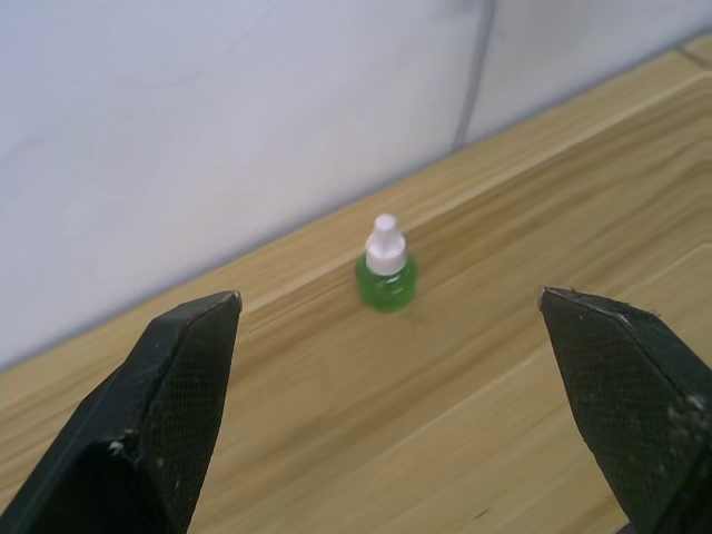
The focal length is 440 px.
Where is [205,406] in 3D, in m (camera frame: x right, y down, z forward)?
(-0.025, 0.024, 0.076)

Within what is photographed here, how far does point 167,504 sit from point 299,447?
221 mm

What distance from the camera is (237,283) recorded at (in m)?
0.360

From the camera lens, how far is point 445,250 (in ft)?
1.111

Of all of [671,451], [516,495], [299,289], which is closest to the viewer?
[671,451]

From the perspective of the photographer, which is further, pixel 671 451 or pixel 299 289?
pixel 299 289

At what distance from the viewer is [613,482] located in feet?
0.241

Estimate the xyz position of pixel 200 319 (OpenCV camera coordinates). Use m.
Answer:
(-0.027, 0.010, 0.080)

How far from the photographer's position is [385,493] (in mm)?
252

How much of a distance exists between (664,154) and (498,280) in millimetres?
206

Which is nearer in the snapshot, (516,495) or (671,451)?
(671,451)

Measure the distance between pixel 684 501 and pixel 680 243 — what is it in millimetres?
332

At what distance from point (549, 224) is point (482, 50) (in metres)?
0.160

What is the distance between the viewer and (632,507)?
2.69 inches

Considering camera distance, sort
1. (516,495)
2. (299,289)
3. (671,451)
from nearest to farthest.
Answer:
(671,451), (516,495), (299,289)

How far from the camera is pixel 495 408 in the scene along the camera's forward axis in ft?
0.887

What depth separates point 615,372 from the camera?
7.4 centimetres

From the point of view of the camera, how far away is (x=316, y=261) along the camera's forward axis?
1.165 ft

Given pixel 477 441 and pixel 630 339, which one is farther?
pixel 477 441

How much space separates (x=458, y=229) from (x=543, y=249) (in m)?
0.065

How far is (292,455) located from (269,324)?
0.311ft

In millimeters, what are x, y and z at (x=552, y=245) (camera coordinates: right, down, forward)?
(153, -15, 332)

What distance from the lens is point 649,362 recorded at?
0.066 m
